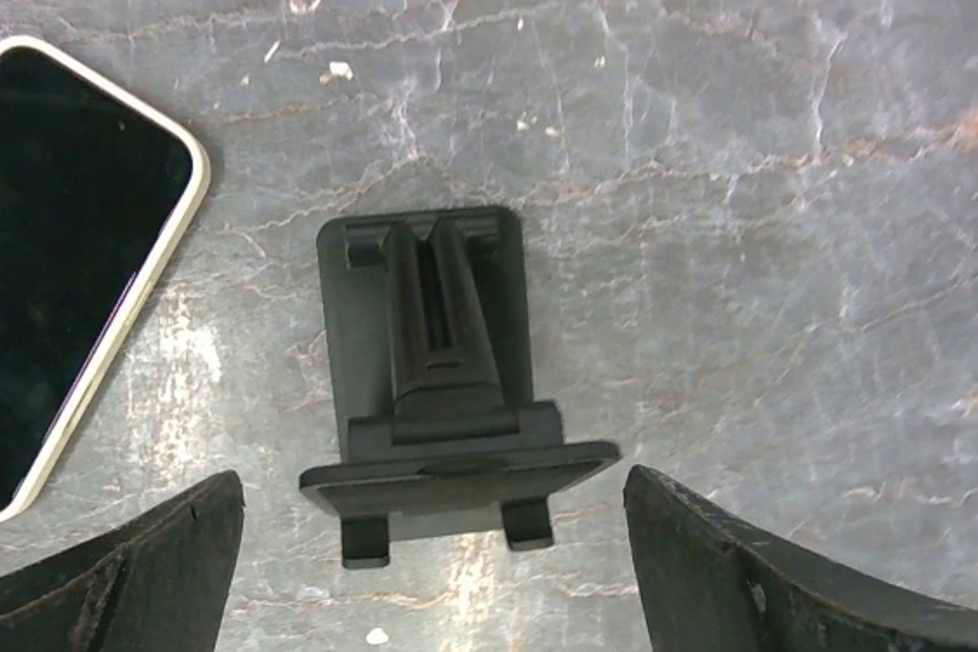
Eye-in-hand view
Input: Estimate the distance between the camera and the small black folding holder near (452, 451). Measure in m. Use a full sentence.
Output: The camera is separated from the small black folding holder by 0.14 m.
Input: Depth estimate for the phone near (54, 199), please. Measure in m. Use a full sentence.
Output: The scene depth at the phone is 0.22 m.
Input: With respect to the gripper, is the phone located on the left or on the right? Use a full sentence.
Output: Compared with the jaws, the phone is off to the left.
